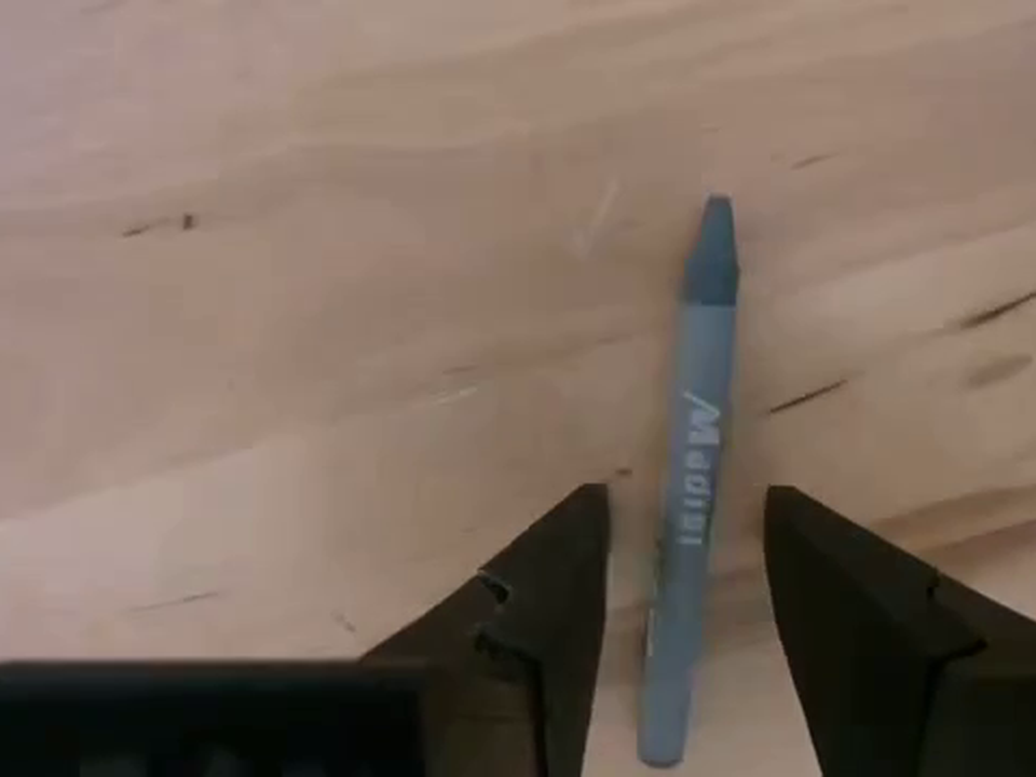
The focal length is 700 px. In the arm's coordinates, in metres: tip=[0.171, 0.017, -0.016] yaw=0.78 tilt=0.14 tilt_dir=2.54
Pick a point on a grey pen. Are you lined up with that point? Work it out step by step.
Grey pen: pixel (711, 268)
Spot straight below the gripper: (692, 510)
Offset right in the image ≈ 0.002 m
Offset up in the image ≈ 0.036 m
Image right, in the arm's axes = (cos(yaw), sin(yaw)) = (cos(0.78), sin(0.78)) = (0.711, 0.703)
Image up, in the arm's axes = (-sin(yaw), cos(yaw)) = (-0.703, 0.711)
Move = offset right × image right + offset up × image up = 0.002 × (0.711, 0.703) + 0.036 × (-0.703, 0.711) = (-0.024, 0.027) m
New position = tip + move = (0.171, 0.017) + (-0.024, 0.027) = (0.147, 0.044) m
Length of the move = √((-0.024)² + 0.027²) = 0.036 m
Lined up (within 0.02 m)? 0.036 ≥ 0.02, so no
